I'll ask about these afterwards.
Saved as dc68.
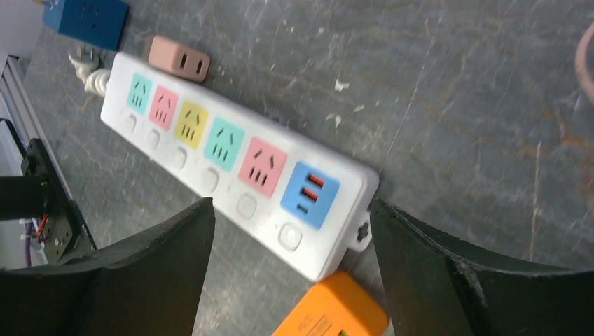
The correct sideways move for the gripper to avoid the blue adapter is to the right.
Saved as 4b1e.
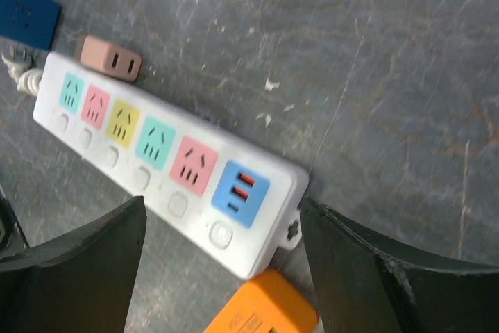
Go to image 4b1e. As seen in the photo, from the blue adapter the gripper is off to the right.
